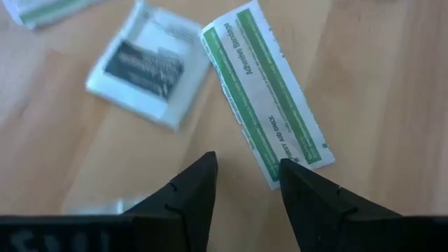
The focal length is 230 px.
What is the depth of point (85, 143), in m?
0.105
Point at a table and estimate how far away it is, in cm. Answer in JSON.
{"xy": [379, 83], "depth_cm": 12.2}
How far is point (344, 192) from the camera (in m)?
0.071
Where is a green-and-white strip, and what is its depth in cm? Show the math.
Location: (269, 98)
Opposite edges: (232, 110), (296, 79)
Size in pixels = √((296 − 232)² + (110 − 79)²) = 71 px
True size ≈ 3.8 cm
Depth = focal length × true size ÷ size in pixels = 230 × 3.8 ÷ 71 = 12.3 cm
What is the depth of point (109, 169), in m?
0.103
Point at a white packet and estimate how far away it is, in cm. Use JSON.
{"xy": [149, 64], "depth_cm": 11.6}
